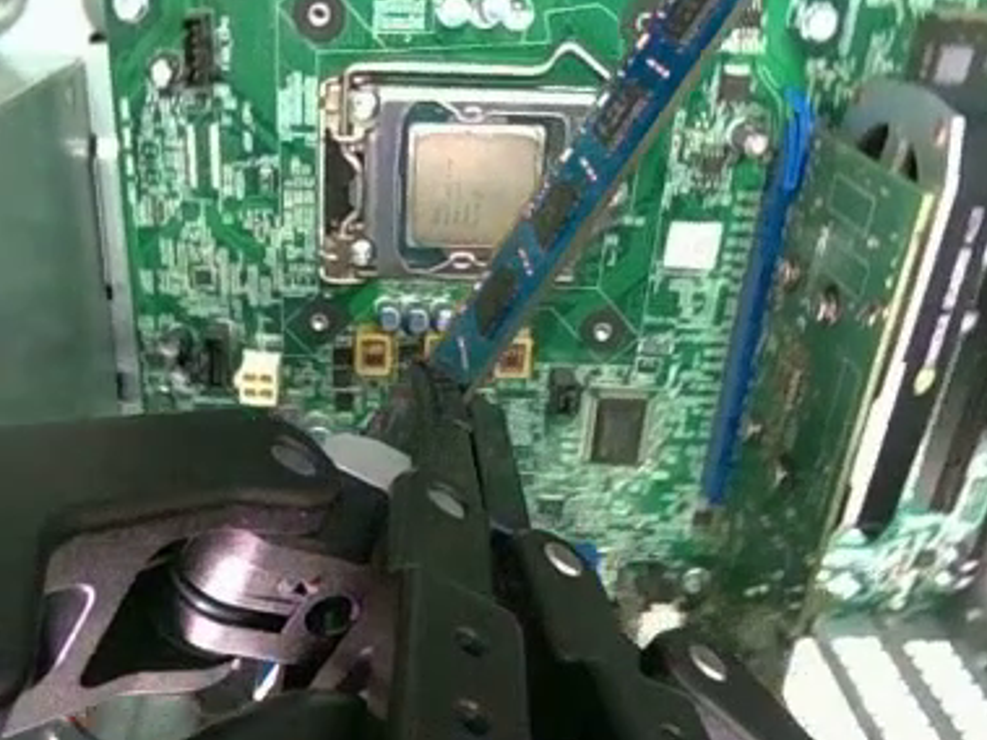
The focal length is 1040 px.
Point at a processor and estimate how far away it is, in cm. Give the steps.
Pixel: (477, 181)
Edges: (469, 250), (477, 123)
Apparent size = sqrt((477 - 469)^2 + (250 - 123)^2) = 127 px
Real size: about 3.0 cm
Distance = focal length * real size / apparent size = 1040 * 3.0 / 127 = 24.6 cm
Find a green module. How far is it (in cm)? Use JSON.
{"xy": [868, 303], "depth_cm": 20.2}
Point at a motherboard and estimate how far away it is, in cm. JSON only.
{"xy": [266, 173], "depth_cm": 25.5}
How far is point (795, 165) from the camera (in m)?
0.235
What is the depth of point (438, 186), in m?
0.250
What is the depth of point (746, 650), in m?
0.264
